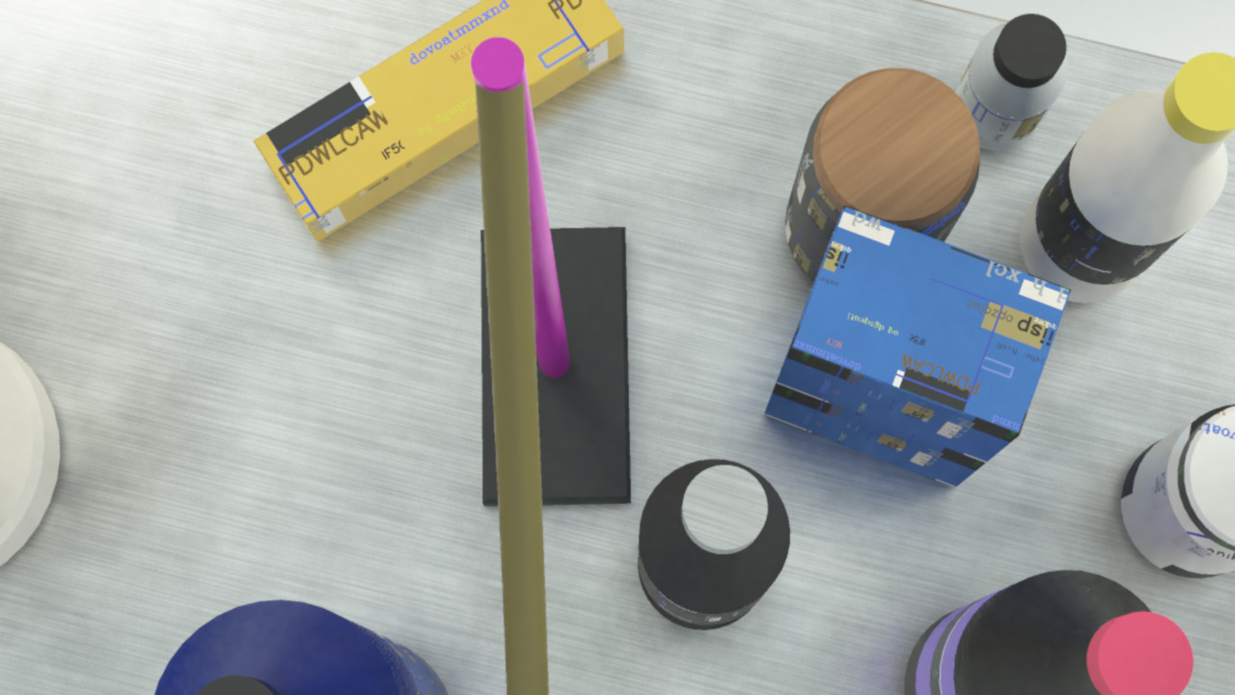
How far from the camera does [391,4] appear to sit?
1.03 meters

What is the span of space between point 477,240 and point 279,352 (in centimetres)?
10.7

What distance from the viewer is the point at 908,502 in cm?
98.3

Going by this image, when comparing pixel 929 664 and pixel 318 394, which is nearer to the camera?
pixel 929 664

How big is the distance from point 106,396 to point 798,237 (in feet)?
1.08

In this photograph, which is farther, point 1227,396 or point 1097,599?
point 1227,396

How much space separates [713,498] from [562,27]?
31.9 centimetres

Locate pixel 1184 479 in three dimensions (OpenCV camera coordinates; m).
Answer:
(0.233, 0.054, 0.875)

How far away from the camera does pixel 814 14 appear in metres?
1.03

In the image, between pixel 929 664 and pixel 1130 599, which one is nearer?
pixel 1130 599

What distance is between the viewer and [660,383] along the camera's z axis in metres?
0.99

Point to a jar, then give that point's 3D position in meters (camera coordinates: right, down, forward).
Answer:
(884, 160), at (0.109, -0.076, 0.870)

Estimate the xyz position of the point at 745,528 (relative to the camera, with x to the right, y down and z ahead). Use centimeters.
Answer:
(4.5, 6.4, 75.0)

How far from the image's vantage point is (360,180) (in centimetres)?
97.8

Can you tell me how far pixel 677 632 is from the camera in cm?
97.2

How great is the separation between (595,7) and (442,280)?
147mm

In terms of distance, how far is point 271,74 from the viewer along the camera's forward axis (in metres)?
1.02

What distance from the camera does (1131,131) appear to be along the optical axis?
2.744 ft

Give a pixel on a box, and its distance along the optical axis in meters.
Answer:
[916,349], 0.827 meters
